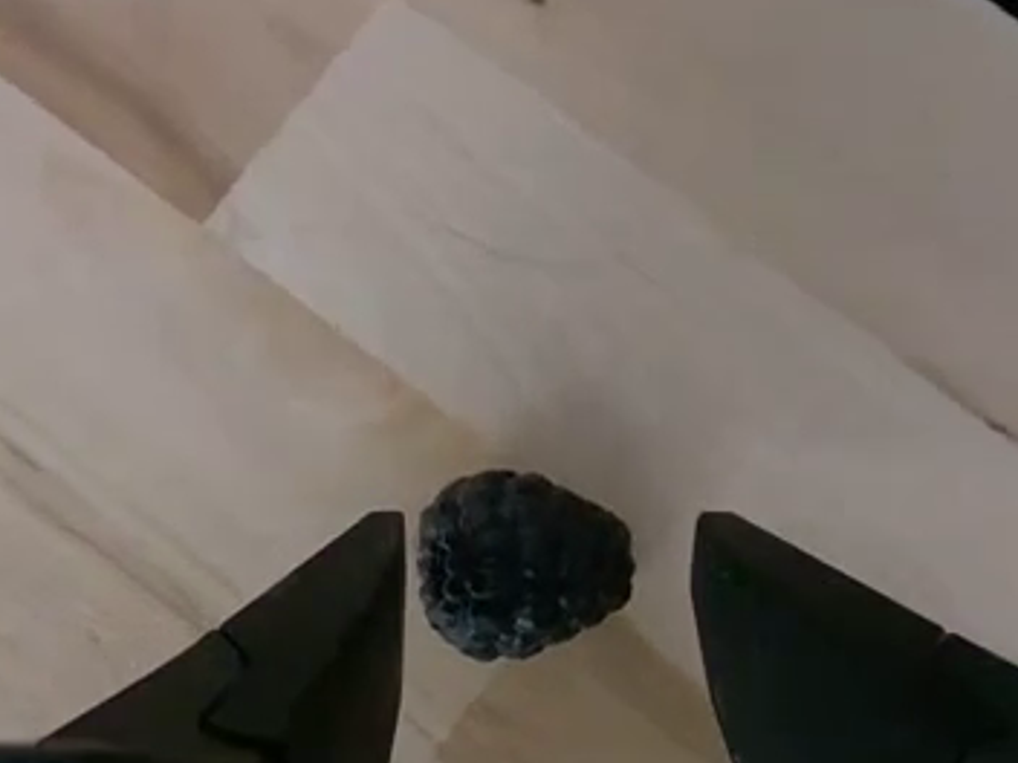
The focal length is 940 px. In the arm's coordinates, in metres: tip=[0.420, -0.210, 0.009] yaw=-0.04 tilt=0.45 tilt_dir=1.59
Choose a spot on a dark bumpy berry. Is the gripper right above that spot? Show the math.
Dark bumpy berry: at (522, 553)
Spot straight below the gripper: (566, 561)
Offset right in the image ≈ -0.005 m
Offset up in the image ≈ 0.002 m
Image right, in the arm's axes = (cos(yaw), sin(yaw)) = (cos(-0.04), sin(-0.04)) = (0.999, -0.040)
Image up, in the arm's axes = (-sin(yaw), cos(yaw)) = (0.040, 0.999)
Move = offset right × image right + offset up × image up = -0.005 × (0.999, -0.040) + 0.002 × (0.040, 0.999) = (-0.005, 0.002) m
New position = tip + move = (0.420, -0.210) + (-0.005, 0.002) = (0.415, -0.208) m
Distance to move = √((-0.005)² + 0.002²) = 0.005 m
Lined up (within 0.02 m)? 0.005 < 0.02, so yes
